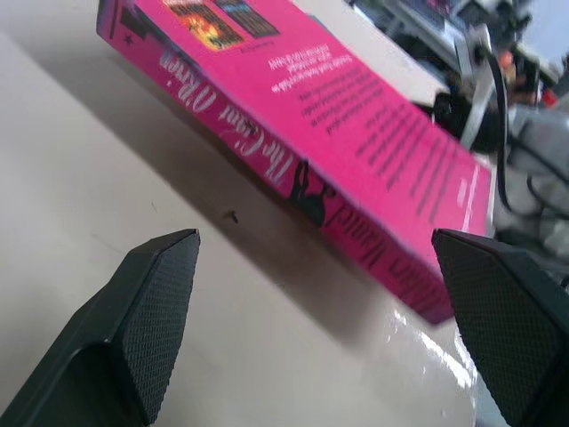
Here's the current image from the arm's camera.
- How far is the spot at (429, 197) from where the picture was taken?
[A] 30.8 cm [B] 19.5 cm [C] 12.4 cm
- [B] 19.5 cm
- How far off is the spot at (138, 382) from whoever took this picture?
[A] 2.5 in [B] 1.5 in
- [A] 2.5 in
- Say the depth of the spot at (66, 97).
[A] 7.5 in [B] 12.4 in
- [A] 7.5 in
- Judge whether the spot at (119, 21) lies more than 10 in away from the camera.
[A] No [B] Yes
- [A] No
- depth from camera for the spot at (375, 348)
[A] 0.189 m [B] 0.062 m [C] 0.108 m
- [A] 0.189 m
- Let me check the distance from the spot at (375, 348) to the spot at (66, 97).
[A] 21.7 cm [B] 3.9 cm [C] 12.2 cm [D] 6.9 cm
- [A] 21.7 cm
